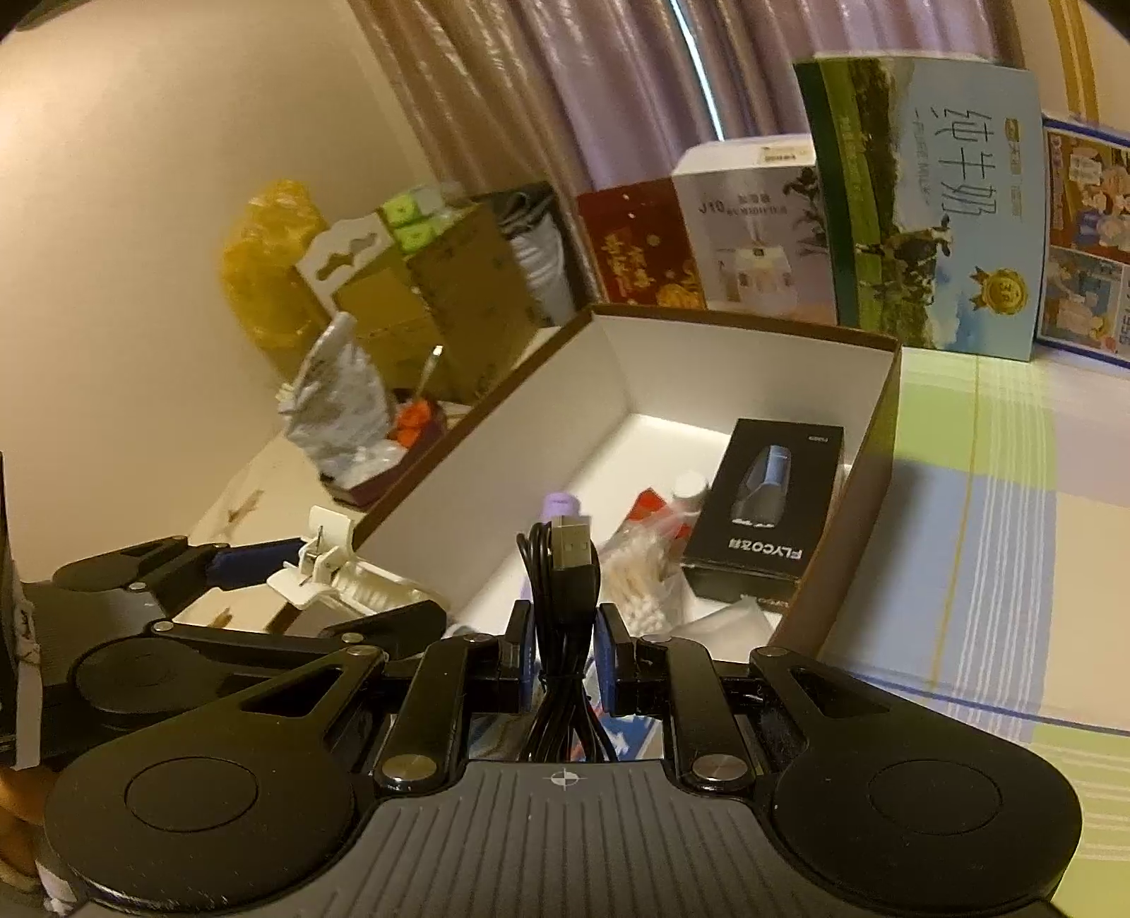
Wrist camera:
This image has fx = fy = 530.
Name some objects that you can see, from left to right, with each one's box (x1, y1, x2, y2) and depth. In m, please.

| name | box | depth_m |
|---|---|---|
| yellow plastic bag | [221, 180, 329, 381] | 1.179 |
| brown cardboard box | [334, 205, 540, 403] | 1.145 |
| open cardboard box | [355, 306, 900, 655] | 0.466 |
| white product box | [672, 135, 836, 324] | 0.393 |
| white bottle | [672, 470, 709, 525] | 0.329 |
| black shaver box | [682, 419, 843, 609] | 0.291 |

